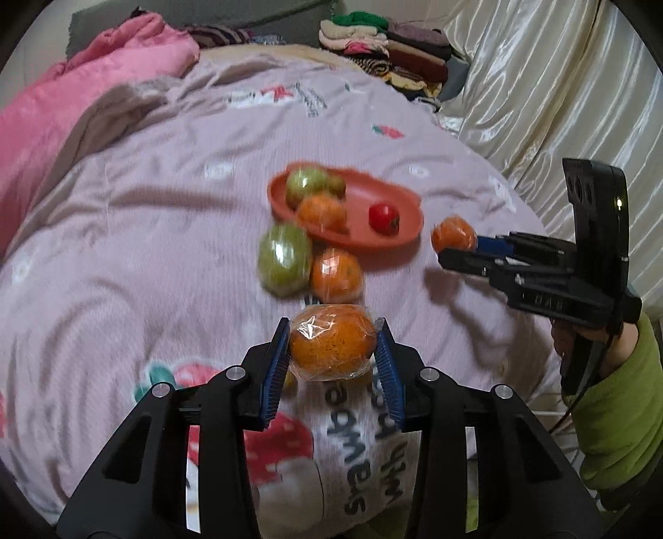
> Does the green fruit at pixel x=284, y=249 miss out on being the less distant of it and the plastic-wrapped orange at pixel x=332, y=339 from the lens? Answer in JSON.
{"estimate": "yes"}
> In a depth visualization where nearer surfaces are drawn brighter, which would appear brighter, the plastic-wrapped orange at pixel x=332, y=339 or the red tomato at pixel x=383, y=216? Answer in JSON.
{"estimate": "the plastic-wrapped orange"}
